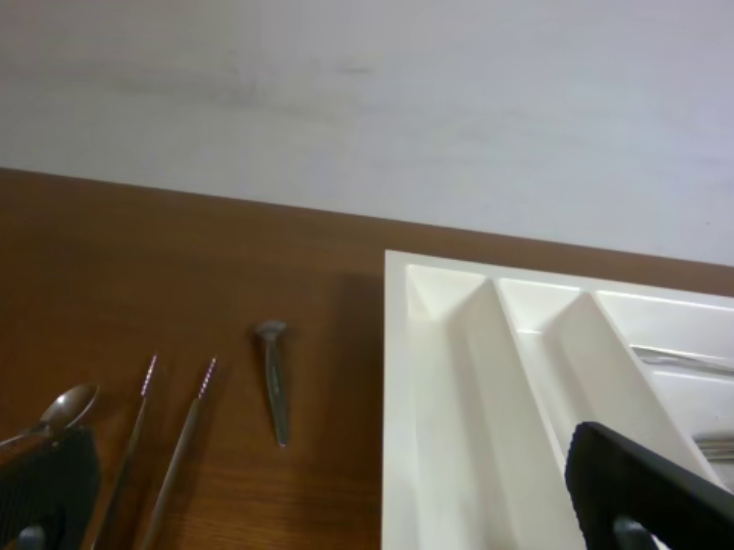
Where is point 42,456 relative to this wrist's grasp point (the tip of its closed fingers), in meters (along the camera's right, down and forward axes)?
(-0.045, -0.005, -0.019)

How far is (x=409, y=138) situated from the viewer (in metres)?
0.58

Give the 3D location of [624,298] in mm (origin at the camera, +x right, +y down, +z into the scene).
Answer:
(215, 20, 428)

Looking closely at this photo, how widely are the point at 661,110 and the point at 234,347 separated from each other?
51.6cm

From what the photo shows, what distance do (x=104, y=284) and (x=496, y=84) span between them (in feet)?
1.46

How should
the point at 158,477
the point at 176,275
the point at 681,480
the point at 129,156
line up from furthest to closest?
the point at 129,156, the point at 176,275, the point at 158,477, the point at 681,480

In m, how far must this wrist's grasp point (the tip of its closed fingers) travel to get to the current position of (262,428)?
0.23

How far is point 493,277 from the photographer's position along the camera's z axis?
0.42m

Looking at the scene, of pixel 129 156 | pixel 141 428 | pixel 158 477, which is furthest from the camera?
pixel 129 156

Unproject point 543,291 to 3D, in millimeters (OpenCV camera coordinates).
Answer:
(148, 14, 427)

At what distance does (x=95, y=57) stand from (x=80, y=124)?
0.273 ft

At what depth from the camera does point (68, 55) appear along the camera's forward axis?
538 mm

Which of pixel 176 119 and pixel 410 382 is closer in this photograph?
pixel 410 382

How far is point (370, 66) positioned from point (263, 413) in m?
0.39

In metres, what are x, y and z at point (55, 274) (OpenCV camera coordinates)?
(-0.273, -0.001, 0.417)

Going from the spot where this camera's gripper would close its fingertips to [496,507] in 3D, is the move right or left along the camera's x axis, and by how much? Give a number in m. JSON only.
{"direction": "right", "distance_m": 0.080}

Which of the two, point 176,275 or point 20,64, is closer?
point 176,275

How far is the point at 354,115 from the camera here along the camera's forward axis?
1.855 ft

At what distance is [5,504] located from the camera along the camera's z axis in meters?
0.07

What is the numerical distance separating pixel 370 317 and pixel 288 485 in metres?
0.18

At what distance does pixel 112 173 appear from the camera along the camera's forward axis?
60.3cm

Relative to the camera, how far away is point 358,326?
1.360ft

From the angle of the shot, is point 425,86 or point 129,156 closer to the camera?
point 425,86

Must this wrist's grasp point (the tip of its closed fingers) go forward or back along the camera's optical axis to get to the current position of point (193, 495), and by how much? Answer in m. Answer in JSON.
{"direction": "forward", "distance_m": 0.164}

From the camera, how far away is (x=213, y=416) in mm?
308

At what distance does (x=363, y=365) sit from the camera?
0.37 meters

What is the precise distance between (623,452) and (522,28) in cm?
53.5
